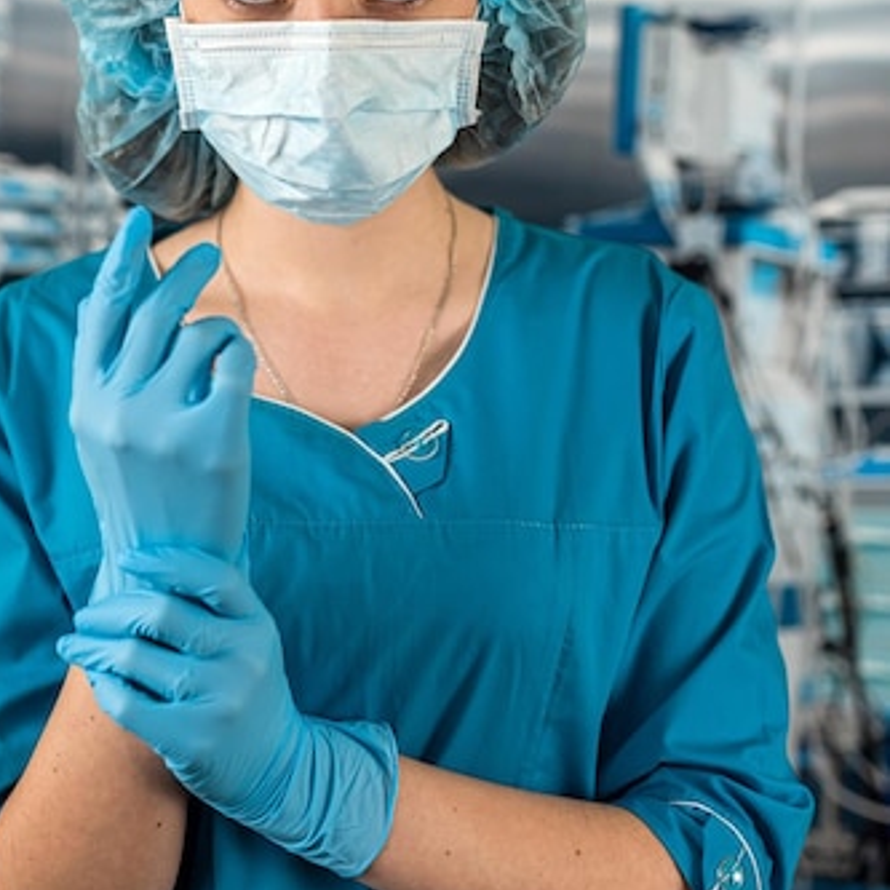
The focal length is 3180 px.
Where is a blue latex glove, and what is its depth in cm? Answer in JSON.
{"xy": [161, 404], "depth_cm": 138.2}
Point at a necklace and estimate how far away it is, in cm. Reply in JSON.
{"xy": [265, 356], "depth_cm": 161.0}
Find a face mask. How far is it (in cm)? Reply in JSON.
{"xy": [327, 105], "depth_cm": 154.1}
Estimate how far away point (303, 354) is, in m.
1.610
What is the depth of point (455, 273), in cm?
165.2
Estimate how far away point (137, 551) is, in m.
1.399
